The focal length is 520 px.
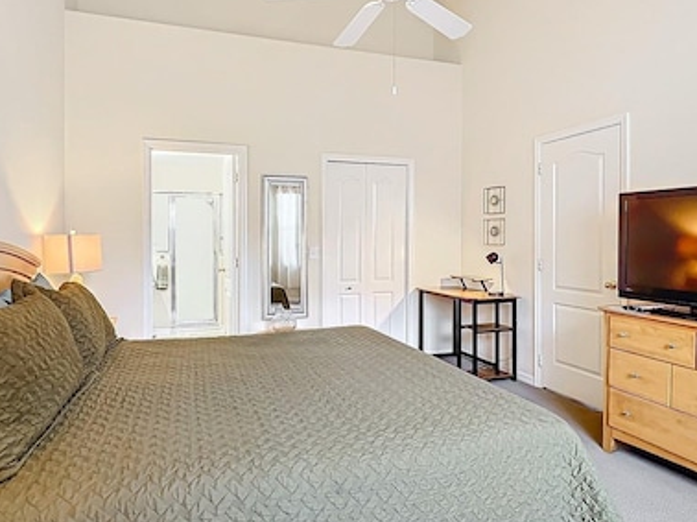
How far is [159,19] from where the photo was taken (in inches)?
175

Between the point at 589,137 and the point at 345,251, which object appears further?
the point at 345,251

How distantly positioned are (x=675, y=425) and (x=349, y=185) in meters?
3.20

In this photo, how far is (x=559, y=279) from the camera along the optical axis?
416 cm

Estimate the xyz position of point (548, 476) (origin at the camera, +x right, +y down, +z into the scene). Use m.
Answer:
(0.60, 0.64, 1.60)

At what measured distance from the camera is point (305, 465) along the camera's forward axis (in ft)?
4.48

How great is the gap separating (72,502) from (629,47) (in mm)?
3929

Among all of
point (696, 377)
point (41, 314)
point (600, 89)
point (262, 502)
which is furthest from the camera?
point (600, 89)

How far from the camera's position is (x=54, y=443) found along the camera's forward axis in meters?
1.42

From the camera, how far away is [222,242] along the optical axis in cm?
696

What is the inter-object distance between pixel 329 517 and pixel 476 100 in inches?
177

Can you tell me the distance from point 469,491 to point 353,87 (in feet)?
13.4

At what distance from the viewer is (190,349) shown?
2.68 meters

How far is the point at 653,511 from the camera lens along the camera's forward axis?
248 centimetres

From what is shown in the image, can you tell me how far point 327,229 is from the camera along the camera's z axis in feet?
16.0

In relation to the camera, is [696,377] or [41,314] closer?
[41,314]

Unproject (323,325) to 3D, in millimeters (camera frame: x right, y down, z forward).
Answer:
(-239, 592, 4931)

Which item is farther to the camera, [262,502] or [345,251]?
[345,251]

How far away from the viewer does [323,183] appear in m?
4.82

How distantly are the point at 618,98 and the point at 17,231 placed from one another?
12.7 feet

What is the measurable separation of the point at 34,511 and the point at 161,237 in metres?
6.05

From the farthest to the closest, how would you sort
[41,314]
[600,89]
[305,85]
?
[305,85] → [600,89] → [41,314]

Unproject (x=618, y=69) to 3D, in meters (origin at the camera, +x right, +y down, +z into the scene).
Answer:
(1.87, -1.34, 3.53)
